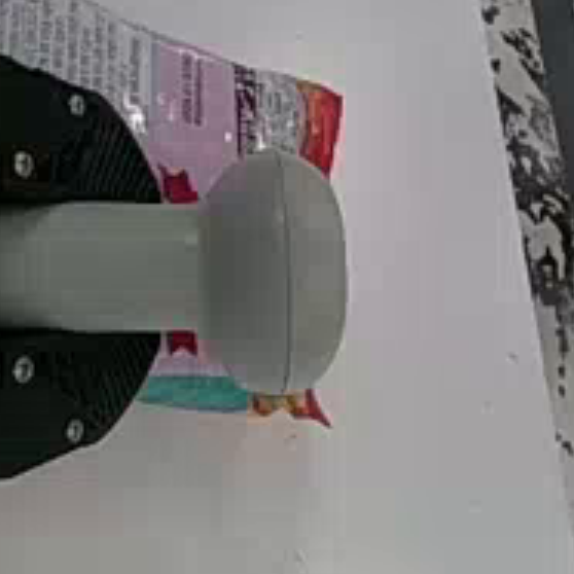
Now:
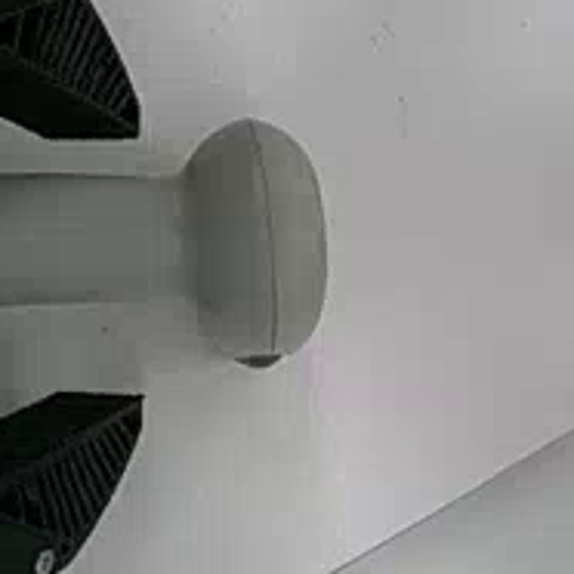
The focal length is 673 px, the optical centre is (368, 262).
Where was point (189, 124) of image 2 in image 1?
out of view
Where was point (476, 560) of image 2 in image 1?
out of view
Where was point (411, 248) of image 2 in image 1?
out of view
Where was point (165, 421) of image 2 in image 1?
out of view
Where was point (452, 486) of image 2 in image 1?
out of view
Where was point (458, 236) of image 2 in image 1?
out of view
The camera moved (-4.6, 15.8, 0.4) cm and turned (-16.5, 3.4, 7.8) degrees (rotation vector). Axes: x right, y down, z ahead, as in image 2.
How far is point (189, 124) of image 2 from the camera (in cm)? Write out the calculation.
In image 1: out of view, so can't triangulate
Estimated depth ≈ 24.1 cm
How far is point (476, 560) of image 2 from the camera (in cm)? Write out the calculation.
In image 1: out of view, so can't triangulate
Estimated depth ≈ 34.3 cm
